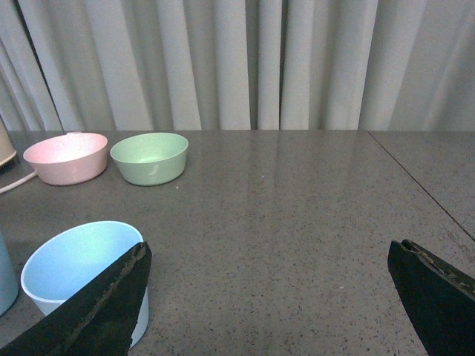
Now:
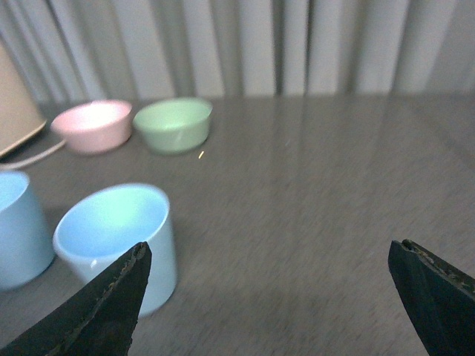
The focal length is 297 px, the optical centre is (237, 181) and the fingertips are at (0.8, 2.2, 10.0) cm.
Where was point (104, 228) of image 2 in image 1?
[73, 265]
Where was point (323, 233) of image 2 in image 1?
[296, 267]
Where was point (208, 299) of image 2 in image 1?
[181, 338]
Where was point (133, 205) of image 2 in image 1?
[106, 240]
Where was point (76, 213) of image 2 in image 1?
[46, 249]
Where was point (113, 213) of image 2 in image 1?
[84, 249]
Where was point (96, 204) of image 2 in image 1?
[67, 239]
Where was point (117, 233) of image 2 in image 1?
[87, 270]
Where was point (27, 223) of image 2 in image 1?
out of view
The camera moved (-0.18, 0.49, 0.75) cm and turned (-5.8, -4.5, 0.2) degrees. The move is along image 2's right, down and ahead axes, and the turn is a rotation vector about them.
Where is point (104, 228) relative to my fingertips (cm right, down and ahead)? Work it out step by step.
Same point in image 1: (73, 265)
Lens distortion: small
With the camera's turn undone = (73, 265) rotated by (5.8, 4.5, -0.2) degrees = (106, 231)
Disparity in y = 231 − 228 = 3 px, too small to triangulate
Depth ≈ 24.5 cm
Right of the camera = (x − centre x) × depth / focal length = (104 − 237) × 24.5 / 297 = -11.0 cm
Down from the camera = (y − centre y) × depth / focal length = (228 − 181) × 24.5 / 297 = 3.9 cm
Offset = (right, down, depth) − fingertips = (-11.0, 3.9, 24.5) − (0.8, 2.2, 10.0) = (-11.8, 1.7, 14.5) cm
Would closing now pinch that exact spot? no
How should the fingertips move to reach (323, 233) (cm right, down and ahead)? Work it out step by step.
Same point in image 1: (296, 267)
Lens distortion: small
With the camera's turn undone = (296, 267) rotated by (5.8, 4.5, -0.2) degrees = (319, 236)
Disparity in x = 319 − 323 = -4 px, too small to triangulate
Depth ≈ 31.3 cm
Right of the camera = (x − centre x) × depth / focal length = (323 − 237) × 31.3 / 297 = 9.1 cm
Down from the camera = (y − centre y) × depth / focal length = (233 − 181) × 31.3 / 297 = 5.5 cm
Offset = (right, down, depth) − fingertips = (9.1, 5.5, 31.3) − (0.8, 2.2, 10.0) = (8.3, 3.3, 21.3) cm
Would closing now pinch that exact spot? no
